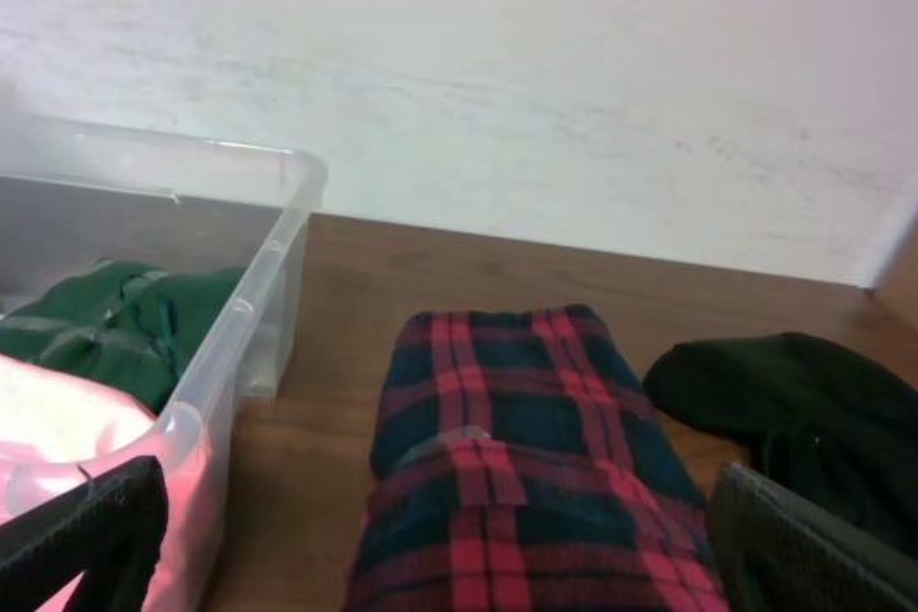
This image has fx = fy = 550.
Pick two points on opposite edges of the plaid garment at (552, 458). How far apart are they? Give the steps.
True size ≈ 15.8 cm
Edges: (371, 460), (677, 457)
Size in pixels = √((677 − 371)² + (460 − 457)²) = 306 px
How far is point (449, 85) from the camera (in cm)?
54.9
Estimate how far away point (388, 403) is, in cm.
32.4
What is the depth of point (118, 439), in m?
0.193
